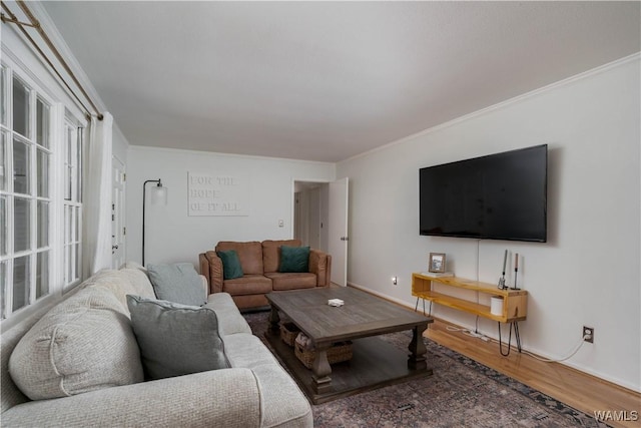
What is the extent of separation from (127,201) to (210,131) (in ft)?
6.39

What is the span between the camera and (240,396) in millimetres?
1041

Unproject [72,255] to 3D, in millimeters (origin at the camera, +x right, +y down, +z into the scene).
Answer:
(-1845, 306, 2350)

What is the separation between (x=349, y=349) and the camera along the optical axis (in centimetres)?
254

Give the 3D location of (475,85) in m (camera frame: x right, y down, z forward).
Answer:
(1.32, -1.10, 2.70)

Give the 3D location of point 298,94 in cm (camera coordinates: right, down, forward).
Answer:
(-20, -109, 289)

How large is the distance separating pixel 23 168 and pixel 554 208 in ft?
12.3

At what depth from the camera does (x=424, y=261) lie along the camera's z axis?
4.11m

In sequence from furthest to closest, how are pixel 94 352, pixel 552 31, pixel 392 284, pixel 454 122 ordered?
pixel 392 284 > pixel 454 122 > pixel 552 31 > pixel 94 352

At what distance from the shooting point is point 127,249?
4.89 m

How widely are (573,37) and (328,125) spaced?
7.80 ft

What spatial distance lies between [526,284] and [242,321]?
8.40 ft

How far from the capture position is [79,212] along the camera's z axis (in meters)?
2.50

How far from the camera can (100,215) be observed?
247cm

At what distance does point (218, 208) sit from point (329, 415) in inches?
165

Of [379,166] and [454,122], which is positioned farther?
[379,166]

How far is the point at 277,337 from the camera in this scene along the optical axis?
3135 mm

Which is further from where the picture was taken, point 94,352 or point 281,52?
point 281,52

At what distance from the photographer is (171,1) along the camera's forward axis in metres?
1.66

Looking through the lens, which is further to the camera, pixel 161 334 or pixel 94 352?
pixel 161 334

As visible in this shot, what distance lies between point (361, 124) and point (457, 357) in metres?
2.64

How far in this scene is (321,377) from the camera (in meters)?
2.12

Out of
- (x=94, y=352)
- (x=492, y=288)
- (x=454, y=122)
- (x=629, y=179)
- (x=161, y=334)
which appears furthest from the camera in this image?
(x=454, y=122)
